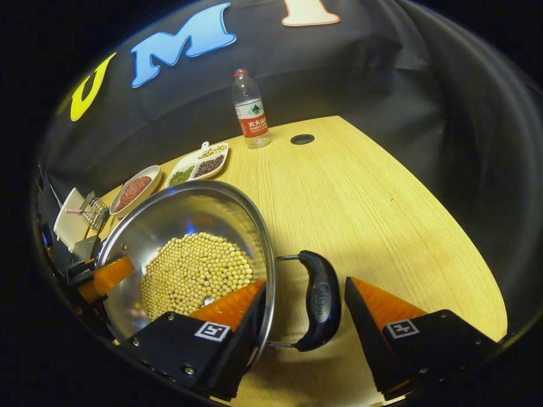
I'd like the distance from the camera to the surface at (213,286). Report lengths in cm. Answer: Roughly 17.4 cm.
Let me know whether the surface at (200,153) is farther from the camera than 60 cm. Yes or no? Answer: No.
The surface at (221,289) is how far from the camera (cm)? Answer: Roughly 16.9 cm.
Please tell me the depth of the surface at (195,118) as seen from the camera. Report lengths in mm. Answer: Roughly 468 mm.
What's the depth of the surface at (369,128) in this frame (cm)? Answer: Roughly 48.1 cm.
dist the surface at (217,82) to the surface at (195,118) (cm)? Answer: Roughly 13.9 cm.
